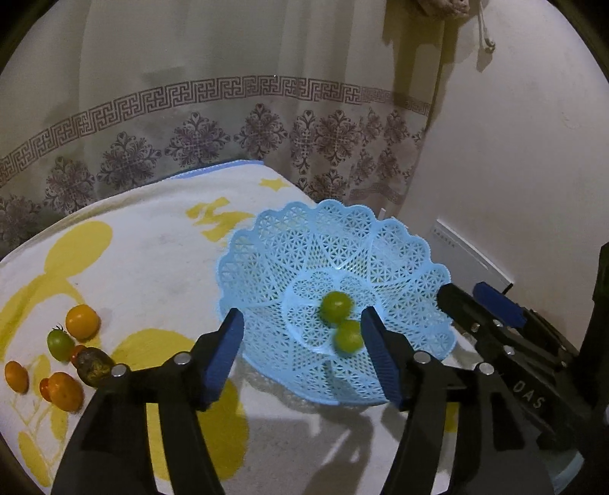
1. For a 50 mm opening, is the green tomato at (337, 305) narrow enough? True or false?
true
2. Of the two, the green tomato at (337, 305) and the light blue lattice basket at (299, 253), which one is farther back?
the light blue lattice basket
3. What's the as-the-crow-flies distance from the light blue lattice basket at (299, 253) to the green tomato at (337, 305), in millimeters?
~80 mm
